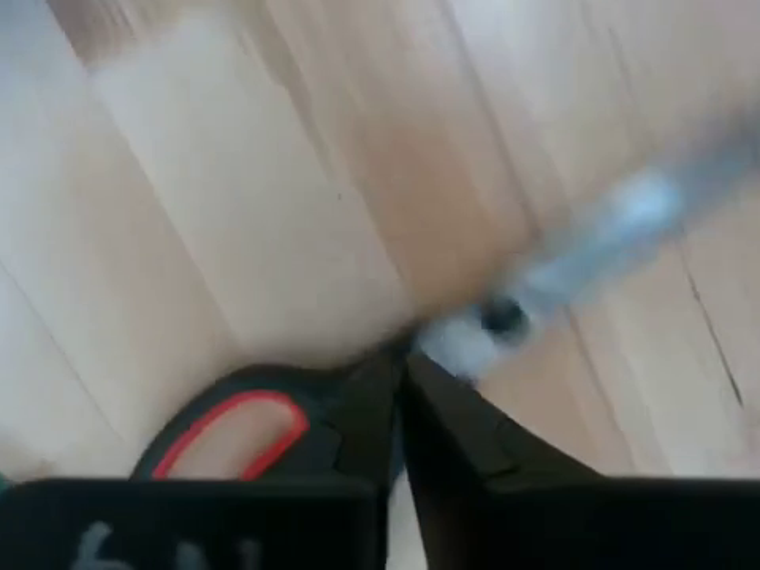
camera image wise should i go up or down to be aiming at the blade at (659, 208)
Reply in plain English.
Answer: Per the wrist feed, pointing the jaws at the blade at (659, 208) needs a move up.
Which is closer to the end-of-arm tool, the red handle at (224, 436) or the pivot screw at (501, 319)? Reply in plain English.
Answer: Comparing distances from the fingertips to the red handle at (224, 436) and to the pivot screw at (501, 319), the shorter one belongs to the pivot screw.
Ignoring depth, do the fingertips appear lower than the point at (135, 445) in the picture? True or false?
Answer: False.
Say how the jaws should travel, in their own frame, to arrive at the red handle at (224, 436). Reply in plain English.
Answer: The TCP reaches the red handle at (224, 436) after a tool-frame translation of 4.5 cm to the left, 3.3 cm down and 2.3 cm forward.
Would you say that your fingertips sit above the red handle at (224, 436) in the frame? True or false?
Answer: True.
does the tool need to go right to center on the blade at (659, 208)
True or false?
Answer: true
